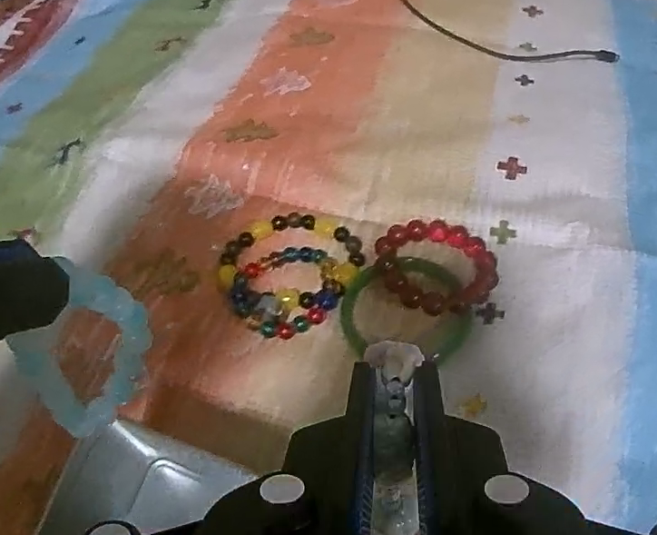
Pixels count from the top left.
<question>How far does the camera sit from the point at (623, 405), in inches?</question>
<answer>About 10.1 in.</answer>
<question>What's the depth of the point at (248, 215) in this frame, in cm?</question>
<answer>Roughly 35.7 cm.</answer>
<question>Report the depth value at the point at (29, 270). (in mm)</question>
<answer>Roughly 128 mm.</answer>
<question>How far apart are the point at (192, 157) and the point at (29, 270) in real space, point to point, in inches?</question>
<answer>The distance is about 10.8 in.</answer>
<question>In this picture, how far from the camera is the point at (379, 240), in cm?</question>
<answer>Roughly 33.7 cm from the viewpoint.</answer>
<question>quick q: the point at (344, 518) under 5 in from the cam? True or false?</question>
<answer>True</answer>
